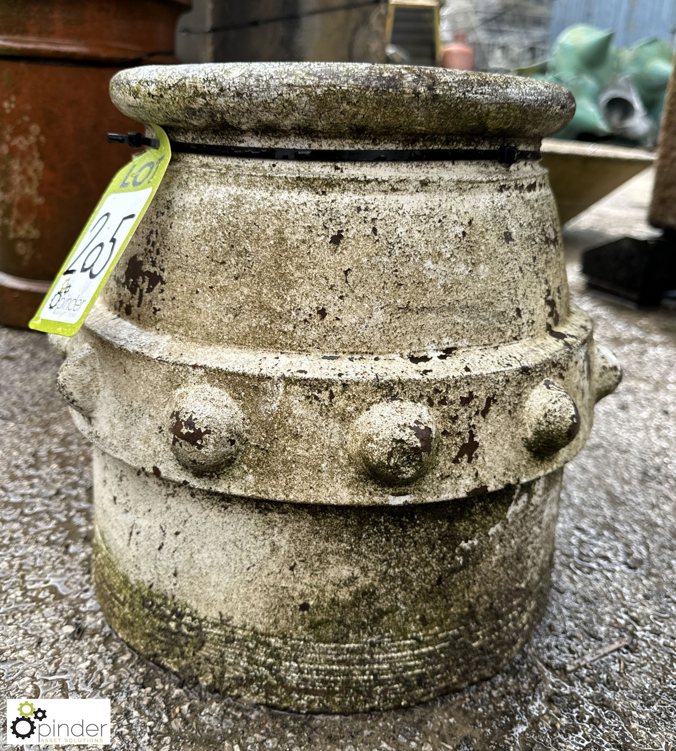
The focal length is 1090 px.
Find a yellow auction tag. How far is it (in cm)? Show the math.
Pixel: (102, 241)
Edge pixels: (48, 331), (165, 133)
Size in pixels = √((165 − 48)² + (331 − 133)²) = 230 px
Real size ≈ 13.0 cm
Depth = focal length × real size ÷ size in pixels = 1090 × 13.0 ÷ 230 = 61.6 cm
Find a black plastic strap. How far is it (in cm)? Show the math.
Pixel: (357, 153)
Edge pixels: (171, 150), (538, 156)
Size in pixels = √((538 − 171)² + (156 − 150)²) = 367 px
Real size ≈ 19.5 cm
Depth = focal length × real size ÷ size in pixels = 1090 × 19.5 ÷ 367 = 57.9 cm
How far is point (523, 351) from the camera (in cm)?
60.2
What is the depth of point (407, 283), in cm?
57.7
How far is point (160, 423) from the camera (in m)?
0.589
